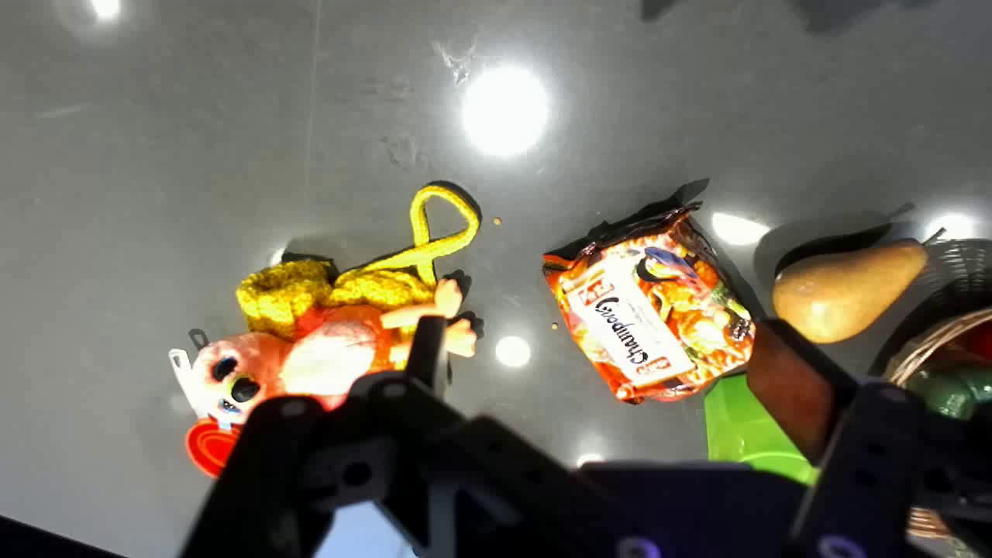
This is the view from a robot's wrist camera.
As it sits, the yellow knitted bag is 7.1 cm tall.
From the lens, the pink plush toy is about 47.9 cm away.
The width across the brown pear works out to 5.9 cm.
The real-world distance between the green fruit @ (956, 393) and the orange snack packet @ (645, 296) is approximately 21.3 cm.
